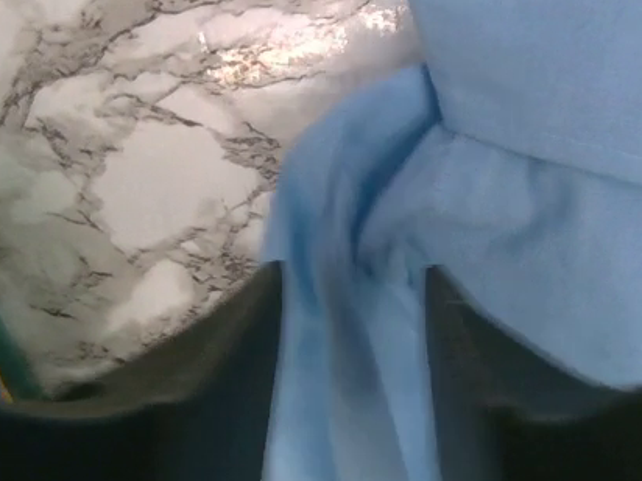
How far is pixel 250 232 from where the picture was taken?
0.684 ft

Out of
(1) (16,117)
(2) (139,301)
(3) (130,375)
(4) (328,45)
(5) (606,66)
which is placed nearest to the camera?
(3) (130,375)

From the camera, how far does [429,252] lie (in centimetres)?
19.4

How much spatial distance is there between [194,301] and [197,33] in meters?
0.092

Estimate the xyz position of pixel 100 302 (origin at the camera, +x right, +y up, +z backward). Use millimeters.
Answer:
(-79, -22, -230)

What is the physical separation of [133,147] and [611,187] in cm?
15.1

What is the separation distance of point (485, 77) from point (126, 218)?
0.419 feet

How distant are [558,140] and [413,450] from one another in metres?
0.115

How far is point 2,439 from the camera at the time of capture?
45 millimetres

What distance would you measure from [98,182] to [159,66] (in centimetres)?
4.7

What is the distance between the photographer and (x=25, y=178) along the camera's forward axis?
21.5cm

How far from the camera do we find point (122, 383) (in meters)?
0.082

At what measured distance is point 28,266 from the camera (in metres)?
0.229

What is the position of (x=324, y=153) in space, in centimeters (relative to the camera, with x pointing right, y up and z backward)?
(0.1, 2.7, -18.5)

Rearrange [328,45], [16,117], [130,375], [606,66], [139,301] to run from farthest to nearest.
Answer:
[139,301]
[16,117]
[328,45]
[606,66]
[130,375]

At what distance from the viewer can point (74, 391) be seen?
0.080 m

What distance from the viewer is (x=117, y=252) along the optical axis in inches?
8.68

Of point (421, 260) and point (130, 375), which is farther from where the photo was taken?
point (421, 260)

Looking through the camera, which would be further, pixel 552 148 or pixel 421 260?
pixel 421 260

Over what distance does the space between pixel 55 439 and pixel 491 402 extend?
0.043 metres

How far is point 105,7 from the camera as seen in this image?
187mm

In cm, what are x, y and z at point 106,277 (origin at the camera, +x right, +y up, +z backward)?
(-7.5, -1.3, -22.5)
